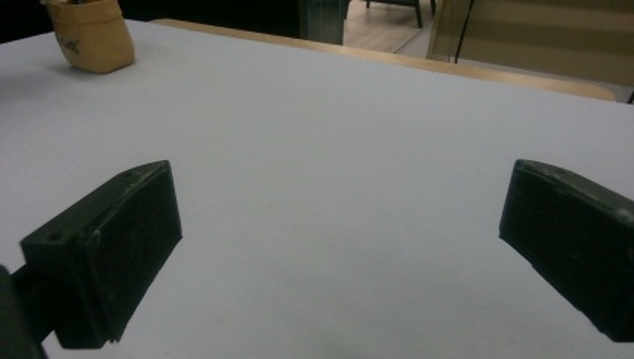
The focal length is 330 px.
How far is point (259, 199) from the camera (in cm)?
22.1
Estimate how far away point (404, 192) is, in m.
0.224
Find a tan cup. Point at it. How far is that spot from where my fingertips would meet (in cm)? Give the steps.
Where the fingertips would meet: pixel (342, 198), depth ~ 11.2 cm
Tan cup: pixel (91, 41), depth ~ 37.3 cm
Ahead = object depth - fingertip depth = 37.3 - 11.2 = 26.1 cm
Right of the fingertips ~ -26.9 cm
Down from the fingertips ~ -16.6 cm
Straight-line distance = sqrt(ahead**2 + right**2 + down**2) = sqrt(26.1**2 + (-26.9)**2 + (-16.6)**2) = 41.0 cm
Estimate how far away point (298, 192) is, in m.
0.226
